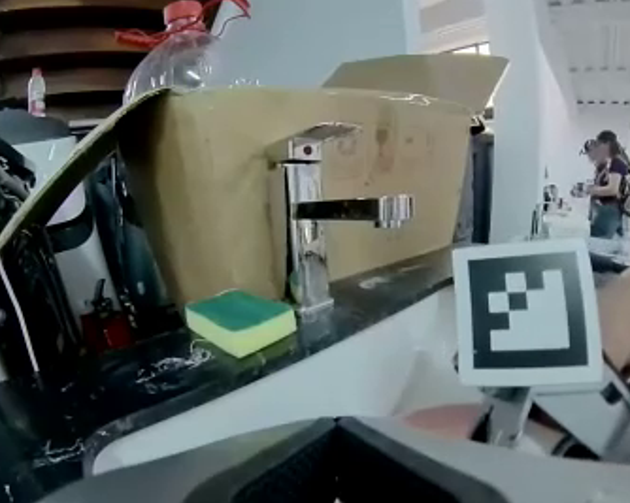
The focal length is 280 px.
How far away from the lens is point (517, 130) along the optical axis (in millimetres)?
1156

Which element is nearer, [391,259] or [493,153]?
[391,259]

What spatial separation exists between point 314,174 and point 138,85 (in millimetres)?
309

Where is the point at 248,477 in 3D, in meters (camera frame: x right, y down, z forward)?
(-0.017, 0.056, 0.058)

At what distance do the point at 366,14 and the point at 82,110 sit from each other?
6.149ft

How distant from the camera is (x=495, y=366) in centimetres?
10.3

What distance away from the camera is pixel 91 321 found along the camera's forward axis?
25.04 inches

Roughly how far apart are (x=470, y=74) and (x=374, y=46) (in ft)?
1.260

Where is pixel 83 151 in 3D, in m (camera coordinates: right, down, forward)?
(-0.178, -0.080, 0.183)

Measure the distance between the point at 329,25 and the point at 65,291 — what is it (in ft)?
4.242

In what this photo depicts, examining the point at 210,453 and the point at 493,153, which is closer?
the point at 210,453

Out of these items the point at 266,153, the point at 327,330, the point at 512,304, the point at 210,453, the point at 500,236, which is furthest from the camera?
the point at 500,236

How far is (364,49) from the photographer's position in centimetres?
83.6

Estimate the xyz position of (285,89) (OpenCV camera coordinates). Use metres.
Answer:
(-0.031, -0.168, 0.275)

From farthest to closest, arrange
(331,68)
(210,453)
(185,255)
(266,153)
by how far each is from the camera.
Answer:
(331,68) > (185,255) > (266,153) > (210,453)

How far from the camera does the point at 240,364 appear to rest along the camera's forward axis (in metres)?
0.197

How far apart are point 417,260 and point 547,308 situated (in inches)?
14.90

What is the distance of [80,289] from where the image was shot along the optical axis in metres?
0.836

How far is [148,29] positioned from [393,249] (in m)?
1.921

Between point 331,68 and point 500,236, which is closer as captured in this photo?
point 331,68

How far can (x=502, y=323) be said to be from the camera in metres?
0.106

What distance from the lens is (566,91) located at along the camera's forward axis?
9.368 ft

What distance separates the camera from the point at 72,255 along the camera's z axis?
835 mm
